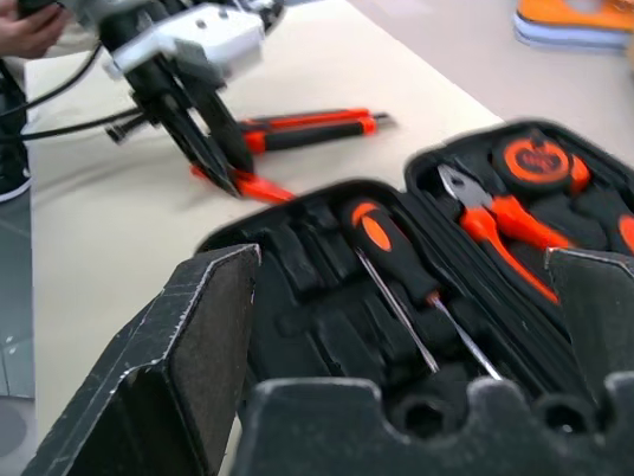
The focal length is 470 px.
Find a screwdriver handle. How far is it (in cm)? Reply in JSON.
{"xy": [376, 233], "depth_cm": 29.4}
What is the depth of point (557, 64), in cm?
43.1
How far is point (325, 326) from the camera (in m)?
0.250
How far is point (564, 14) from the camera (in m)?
0.436
